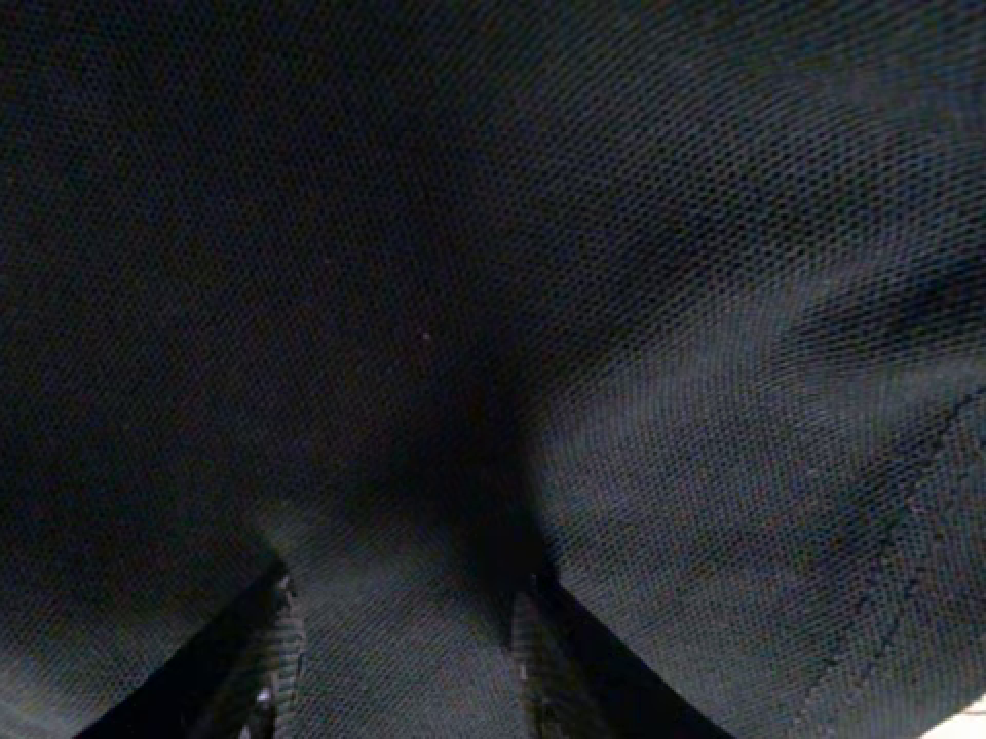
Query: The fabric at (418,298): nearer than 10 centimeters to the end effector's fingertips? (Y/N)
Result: Y
